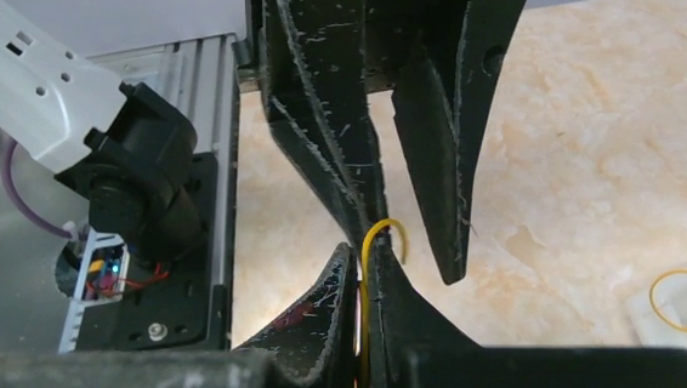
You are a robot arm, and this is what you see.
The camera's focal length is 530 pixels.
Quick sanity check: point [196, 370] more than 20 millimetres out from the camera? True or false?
True
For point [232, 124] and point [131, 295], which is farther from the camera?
point [232, 124]
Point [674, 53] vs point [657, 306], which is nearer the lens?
point [657, 306]
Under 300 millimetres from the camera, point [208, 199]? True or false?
False
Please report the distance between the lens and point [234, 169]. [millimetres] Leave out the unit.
532
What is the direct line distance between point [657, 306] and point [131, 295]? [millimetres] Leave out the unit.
394
